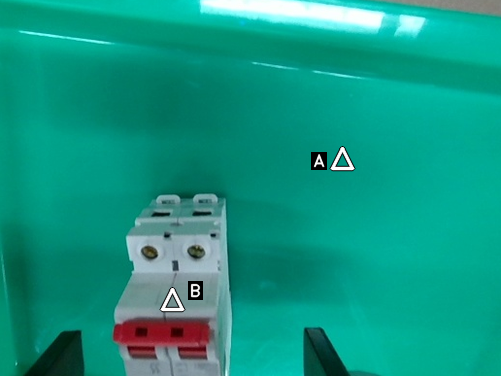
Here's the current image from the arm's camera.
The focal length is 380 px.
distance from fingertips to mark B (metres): 0.041
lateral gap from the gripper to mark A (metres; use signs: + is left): -0.067
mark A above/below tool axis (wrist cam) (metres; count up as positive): 0.077
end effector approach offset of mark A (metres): 0.011
